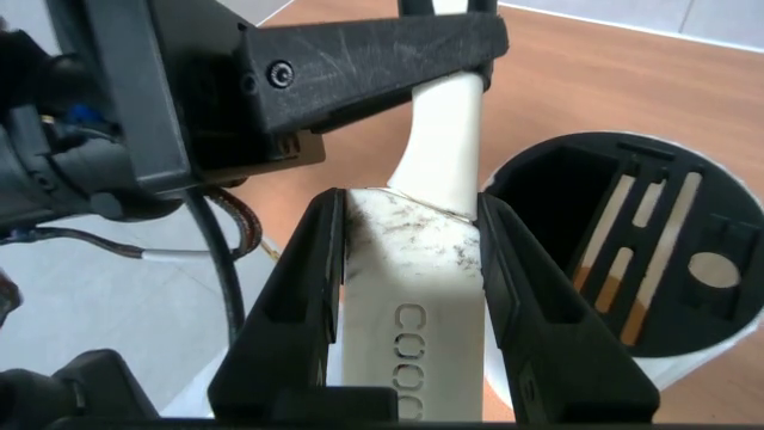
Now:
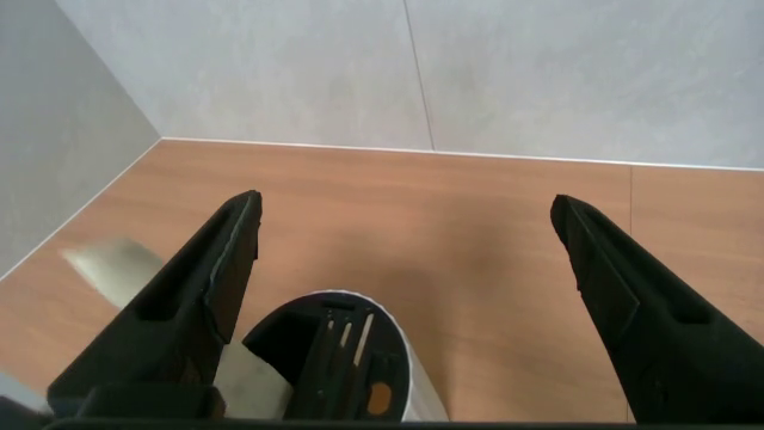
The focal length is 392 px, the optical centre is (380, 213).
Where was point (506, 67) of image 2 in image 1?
out of view
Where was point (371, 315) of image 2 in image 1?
[697, 175]
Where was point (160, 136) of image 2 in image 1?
out of view
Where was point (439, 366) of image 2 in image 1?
hidden
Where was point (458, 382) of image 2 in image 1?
hidden
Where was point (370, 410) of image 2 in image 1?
[702, 281]
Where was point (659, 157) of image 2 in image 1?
out of view
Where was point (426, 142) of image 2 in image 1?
[671, 22]
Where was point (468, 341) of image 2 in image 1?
hidden
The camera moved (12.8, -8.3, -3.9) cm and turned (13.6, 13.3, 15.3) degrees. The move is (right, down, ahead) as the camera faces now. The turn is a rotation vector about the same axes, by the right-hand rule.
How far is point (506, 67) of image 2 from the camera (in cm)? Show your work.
In image 1: out of view, so can't triangulate
Estimated depth ≈ 60.8 cm
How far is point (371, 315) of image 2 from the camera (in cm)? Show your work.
In image 1: (697, 175)
Lens distortion: small
Without the rotation = (697, 175) rotated by (-13.6, -13.3, -15.3) degrees = (560, 207)
Parallax in x = 560 - 371 = 189 px
Pixels from centre = 560 - 380 = 180 px
Depth = (focal length * move right - pixels from centre * move ahead) / parallax = (392 * 12.8 - 180 * (-3.9)) / 189 = (5017.6 - (-702)) / 189 = 5719.6 / 189 = 30.3 cm
